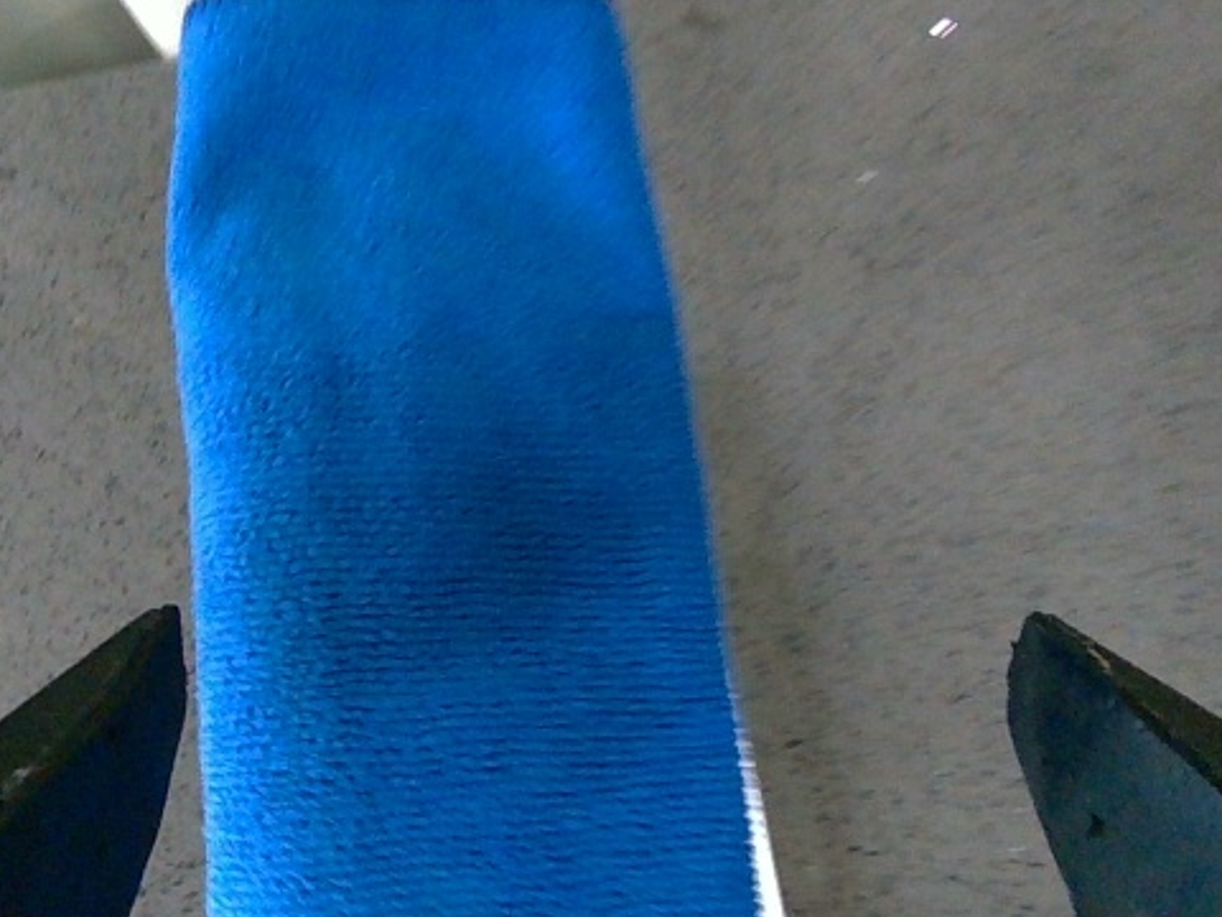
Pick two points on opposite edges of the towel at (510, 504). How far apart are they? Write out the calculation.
Real size ≈ 9.0 cm
Edge pixels: (193, 523), (706, 493)
Size in pixels = √((706 - 193)² + (523 - 493)²) = 514 px
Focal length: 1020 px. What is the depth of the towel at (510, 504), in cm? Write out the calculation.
Distance = focal length · real size / size in pixels = 1020 · 9.0 / 514 = 17.9 cm
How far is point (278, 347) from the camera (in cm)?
17.9
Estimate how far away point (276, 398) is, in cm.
17.6
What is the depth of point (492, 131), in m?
0.199
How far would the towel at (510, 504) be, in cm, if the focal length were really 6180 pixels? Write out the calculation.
Distance = focal length · real size / size in pixels = 6180 · 9.0 / 514 = 108.2 cm
